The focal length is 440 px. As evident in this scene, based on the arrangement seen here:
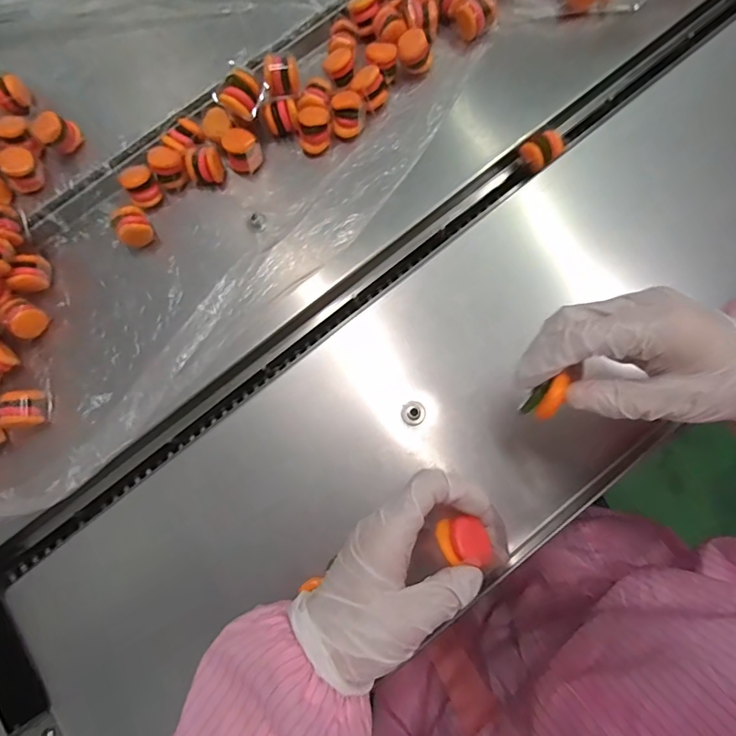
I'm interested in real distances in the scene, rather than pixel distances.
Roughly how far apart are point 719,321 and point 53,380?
48.9cm

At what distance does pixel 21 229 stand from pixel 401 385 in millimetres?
1425

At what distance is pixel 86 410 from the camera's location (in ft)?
1.246

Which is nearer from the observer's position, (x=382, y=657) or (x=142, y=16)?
(x=382, y=657)

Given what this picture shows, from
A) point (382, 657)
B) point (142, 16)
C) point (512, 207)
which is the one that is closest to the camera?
point (382, 657)

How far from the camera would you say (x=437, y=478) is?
23.6 cm

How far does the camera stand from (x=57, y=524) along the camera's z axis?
39.1cm

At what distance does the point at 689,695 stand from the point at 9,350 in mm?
541

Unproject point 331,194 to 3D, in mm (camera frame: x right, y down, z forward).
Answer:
(-34, -163, 414)

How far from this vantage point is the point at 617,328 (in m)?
0.212

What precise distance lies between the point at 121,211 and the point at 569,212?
5.982ft

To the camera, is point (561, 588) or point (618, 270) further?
point (618, 270)

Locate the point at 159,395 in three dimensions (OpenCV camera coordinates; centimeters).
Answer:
(-18.1, 2.4, 38.2)

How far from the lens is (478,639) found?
1.294 ft

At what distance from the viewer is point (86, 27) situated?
44.0 cm

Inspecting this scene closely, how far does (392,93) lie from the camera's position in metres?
0.431

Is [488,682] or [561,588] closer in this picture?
[488,682]

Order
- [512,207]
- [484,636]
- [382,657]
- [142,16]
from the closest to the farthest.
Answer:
1. [382,657]
2. [484,636]
3. [142,16]
4. [512,207]

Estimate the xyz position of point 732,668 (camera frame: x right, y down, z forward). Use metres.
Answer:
(0.175, 0.144, 0.211)

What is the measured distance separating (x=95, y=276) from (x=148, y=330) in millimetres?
81

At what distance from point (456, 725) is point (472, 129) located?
92.6 centimetres

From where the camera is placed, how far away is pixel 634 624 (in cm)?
26.5

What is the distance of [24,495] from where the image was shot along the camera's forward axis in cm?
35.7
